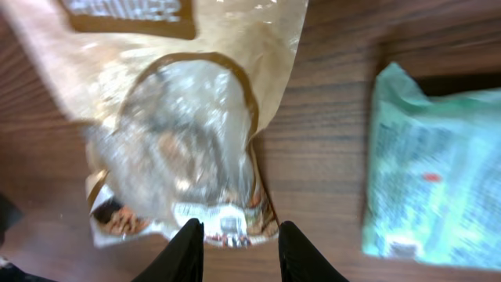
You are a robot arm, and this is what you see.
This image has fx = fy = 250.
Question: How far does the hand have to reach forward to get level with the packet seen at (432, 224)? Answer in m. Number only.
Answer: 0.024

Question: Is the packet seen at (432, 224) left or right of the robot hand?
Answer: right

